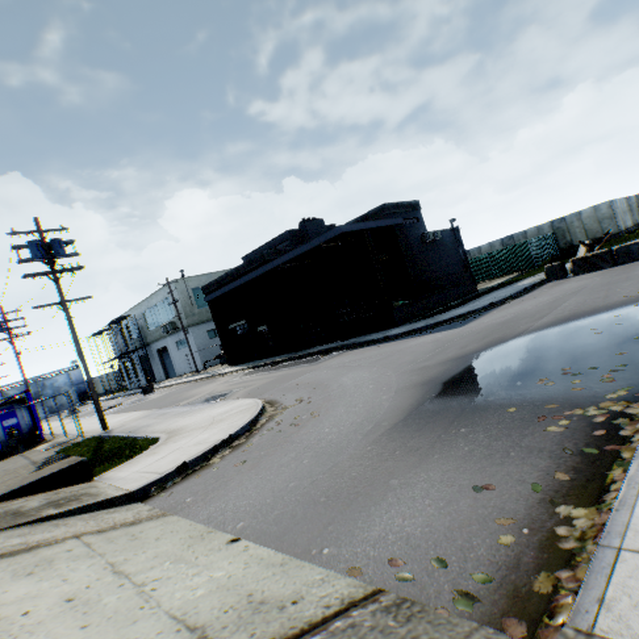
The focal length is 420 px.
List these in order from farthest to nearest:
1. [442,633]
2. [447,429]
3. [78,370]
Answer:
[78,370], [447,429], [442,633]

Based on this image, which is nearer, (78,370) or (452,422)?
(452,422)

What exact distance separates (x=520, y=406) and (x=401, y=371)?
544 cm

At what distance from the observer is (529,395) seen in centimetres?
638

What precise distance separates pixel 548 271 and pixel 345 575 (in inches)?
841

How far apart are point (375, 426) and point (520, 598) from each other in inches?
185

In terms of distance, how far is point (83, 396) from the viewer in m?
68.8

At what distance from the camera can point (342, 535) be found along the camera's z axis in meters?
4.34

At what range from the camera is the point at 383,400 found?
908 centimetres

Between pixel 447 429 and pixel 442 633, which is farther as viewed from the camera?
pixel 447 429

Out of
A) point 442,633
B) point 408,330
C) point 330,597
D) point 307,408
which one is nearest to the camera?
point 442,633

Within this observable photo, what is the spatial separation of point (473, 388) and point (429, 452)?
2.58 metres

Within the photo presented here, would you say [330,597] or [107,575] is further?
[107,575]

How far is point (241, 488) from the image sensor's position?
6752mm

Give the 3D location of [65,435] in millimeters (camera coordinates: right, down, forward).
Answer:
(-13529, 6237, 23595)

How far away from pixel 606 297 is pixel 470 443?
948cm

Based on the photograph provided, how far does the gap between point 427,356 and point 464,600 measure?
31.4 ft

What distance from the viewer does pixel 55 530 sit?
6456 mm

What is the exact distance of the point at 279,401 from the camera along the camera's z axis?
13.2 metres

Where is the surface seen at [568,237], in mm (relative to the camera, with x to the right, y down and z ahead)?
(22617, -7385, 36573)

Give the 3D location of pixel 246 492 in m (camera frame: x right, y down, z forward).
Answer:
(-1.08, 2.61, 6.50)

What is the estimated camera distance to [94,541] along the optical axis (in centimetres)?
568

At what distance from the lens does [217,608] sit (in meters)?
3.39
